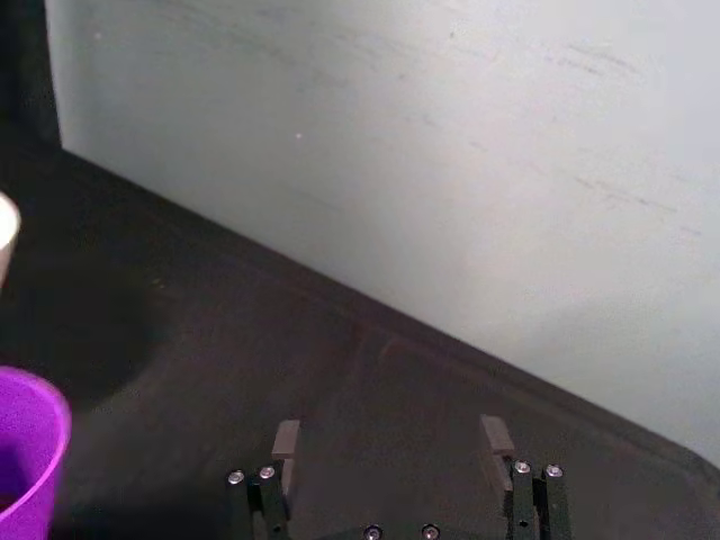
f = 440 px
Q: Please identify which of the spot at pixel (263, 36) and the spot at pixel (101, 308) is nearest the camera.
A: spot at pixel (101, 308)
Q: The spot at pixel (43, 86) from the spot at pixel (263, 36), distance? Report lengths in m. Just the number.
A: 0.379
Q: The spot at pixel (441, 266) — depth? Report lengths in m. Just the number.
A: 0.713
Q: I need the actual distance from the spot at pixel (101, 308) to the spot at pixel (345, 163), not the on-screen one. Report lengths in m. Just the number.
A: 0.468
Q: Along the viewing direction, how far away is the spot at pixel (345, 163)? Report lengths in m. Just the number.
A: 0.703
Q: Say whether the spot at pixel (160, 386) is located less than 0.1m from the camera that shot this.
A: no
Q: What depth would a depth sensor at the camera report for the spot at pixel (92, 62)? Report lengths in m. Just the number.
A: 0.786
